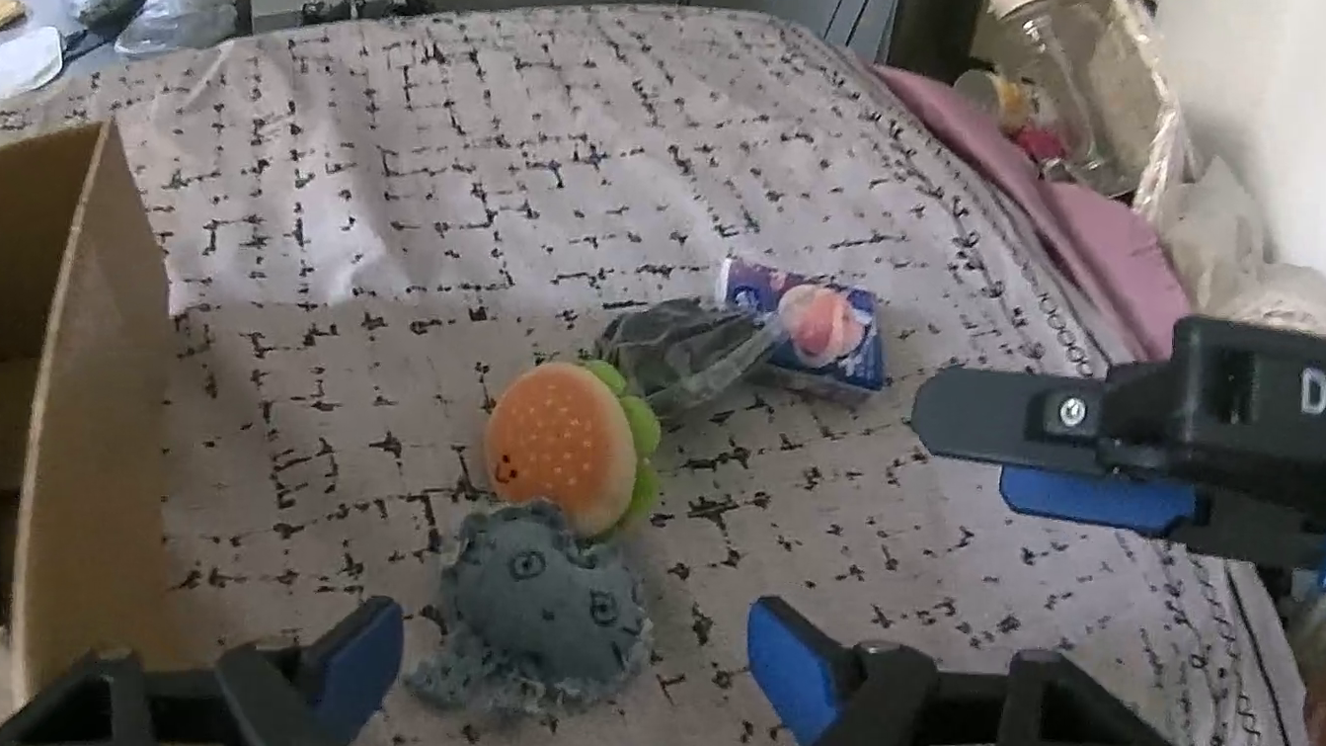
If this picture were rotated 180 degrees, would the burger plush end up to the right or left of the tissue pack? Right.
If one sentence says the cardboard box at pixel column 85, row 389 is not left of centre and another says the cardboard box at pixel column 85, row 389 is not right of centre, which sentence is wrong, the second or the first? The first.
